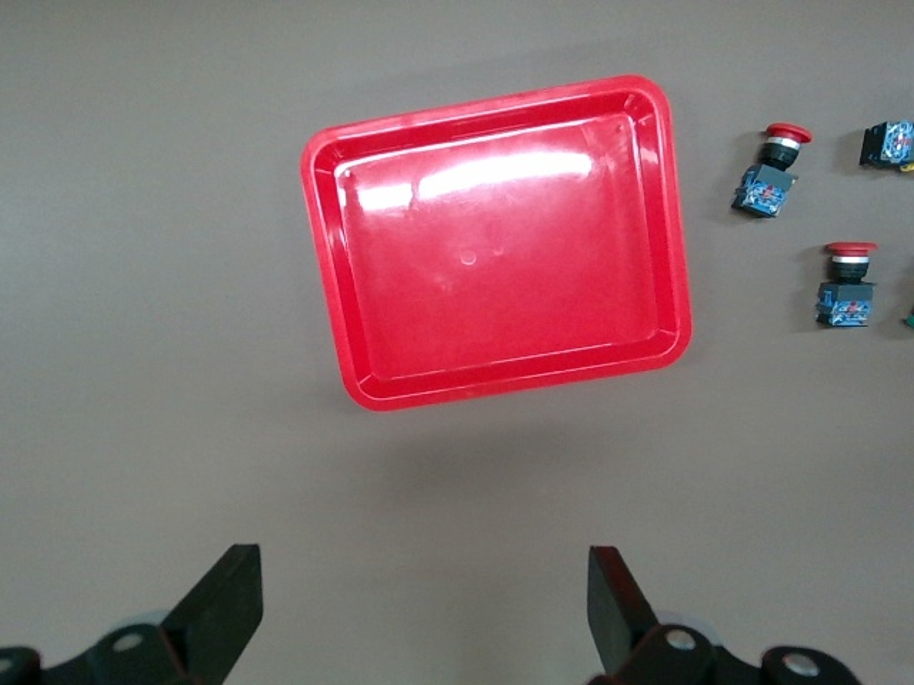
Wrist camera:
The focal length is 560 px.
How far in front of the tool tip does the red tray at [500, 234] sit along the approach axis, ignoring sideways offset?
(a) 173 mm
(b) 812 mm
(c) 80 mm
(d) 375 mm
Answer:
d
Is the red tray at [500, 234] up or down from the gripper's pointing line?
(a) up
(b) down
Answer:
a
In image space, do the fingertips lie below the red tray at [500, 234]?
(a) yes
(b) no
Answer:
a
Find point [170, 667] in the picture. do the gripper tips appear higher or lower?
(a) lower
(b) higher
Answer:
b
